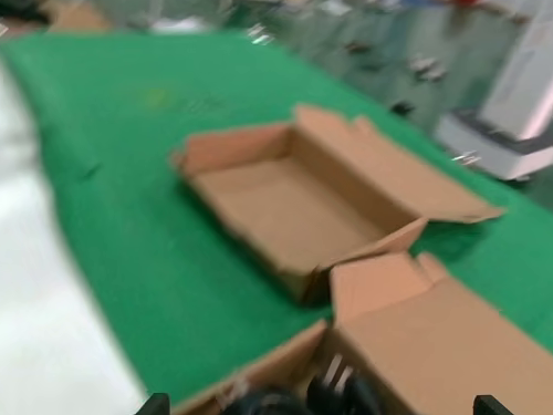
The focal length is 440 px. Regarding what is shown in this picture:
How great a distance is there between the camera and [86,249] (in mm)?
426

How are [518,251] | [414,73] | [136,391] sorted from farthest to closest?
[414,73], [518,251], [136,391]

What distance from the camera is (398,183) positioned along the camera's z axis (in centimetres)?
59.9

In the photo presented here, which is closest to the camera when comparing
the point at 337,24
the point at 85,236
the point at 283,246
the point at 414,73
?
the point at 85,236

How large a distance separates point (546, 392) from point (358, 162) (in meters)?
0.350

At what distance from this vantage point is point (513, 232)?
61.8cm

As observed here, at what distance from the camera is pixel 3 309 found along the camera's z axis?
1.187 feet

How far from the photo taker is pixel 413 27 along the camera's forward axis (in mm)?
5378

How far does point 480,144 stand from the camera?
89.91 inches

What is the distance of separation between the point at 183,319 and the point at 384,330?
0.177 meters

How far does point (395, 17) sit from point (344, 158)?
18.972 feet

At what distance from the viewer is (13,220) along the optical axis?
1.465 feet

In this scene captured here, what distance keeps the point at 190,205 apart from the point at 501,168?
2163mm

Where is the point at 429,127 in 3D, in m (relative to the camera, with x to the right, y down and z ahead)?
(1.068, -0.555, 3.008)

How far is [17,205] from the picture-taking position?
1.526 ft

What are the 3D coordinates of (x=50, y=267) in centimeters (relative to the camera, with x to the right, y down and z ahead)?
(-21.1, 5.6, 40.6)

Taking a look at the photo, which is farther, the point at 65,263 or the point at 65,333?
the point at 65,263

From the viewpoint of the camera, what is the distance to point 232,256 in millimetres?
464

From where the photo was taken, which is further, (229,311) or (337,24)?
(337,24)

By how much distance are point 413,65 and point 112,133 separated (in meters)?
3.930

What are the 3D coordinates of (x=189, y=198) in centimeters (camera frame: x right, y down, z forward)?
(-10.5, -1.0, 52.9)

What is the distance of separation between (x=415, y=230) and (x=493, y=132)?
2185mm

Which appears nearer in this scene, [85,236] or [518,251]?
[85,236]
